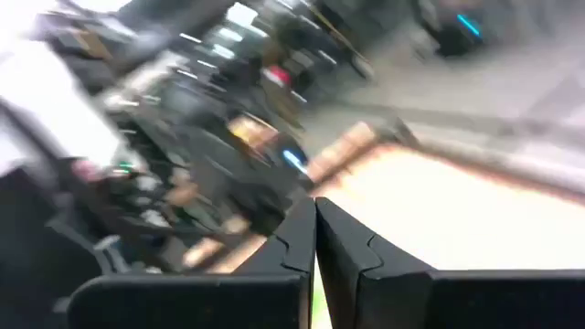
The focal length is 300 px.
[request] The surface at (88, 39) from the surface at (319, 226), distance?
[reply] about 3.95 m
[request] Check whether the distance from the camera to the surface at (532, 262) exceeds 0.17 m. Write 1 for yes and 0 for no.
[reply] 1
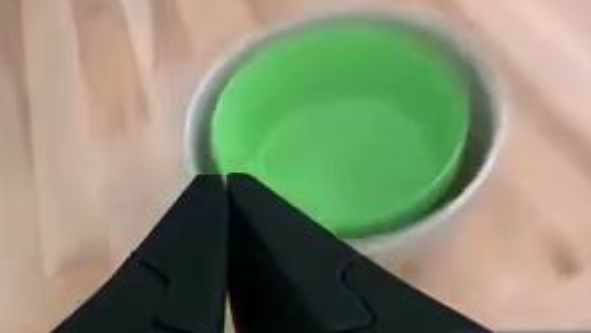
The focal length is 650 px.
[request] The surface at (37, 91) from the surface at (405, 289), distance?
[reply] about 0.45 m
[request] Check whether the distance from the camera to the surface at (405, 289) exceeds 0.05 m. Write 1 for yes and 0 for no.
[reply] 1
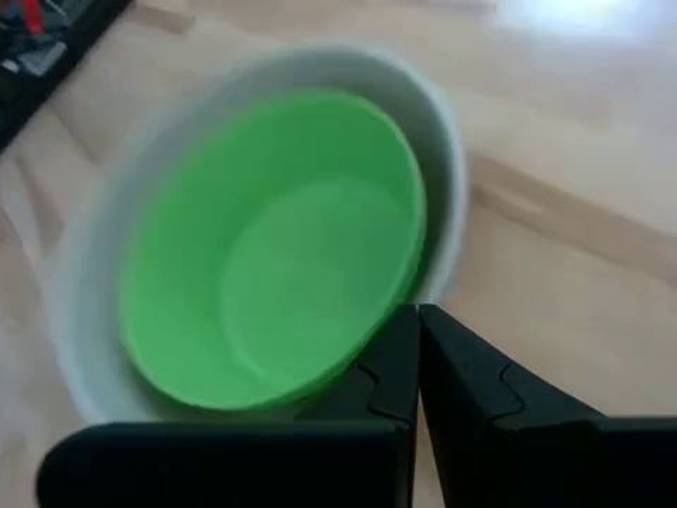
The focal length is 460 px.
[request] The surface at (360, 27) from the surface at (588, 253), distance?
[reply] about 0.22 m
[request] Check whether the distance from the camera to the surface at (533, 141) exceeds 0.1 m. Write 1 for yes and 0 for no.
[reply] 1
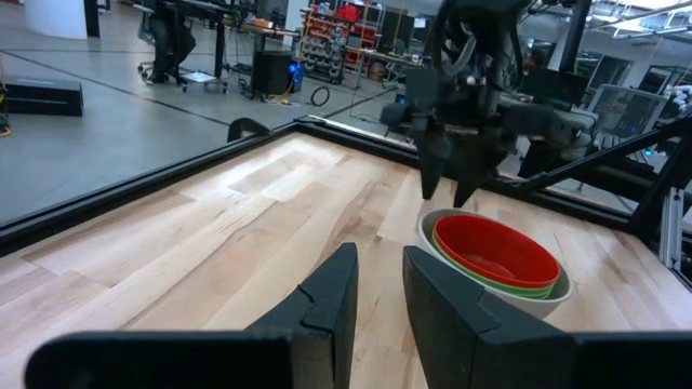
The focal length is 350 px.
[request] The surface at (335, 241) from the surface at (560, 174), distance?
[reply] about 0.57 m
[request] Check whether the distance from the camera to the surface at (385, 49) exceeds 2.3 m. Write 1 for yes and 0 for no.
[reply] 1
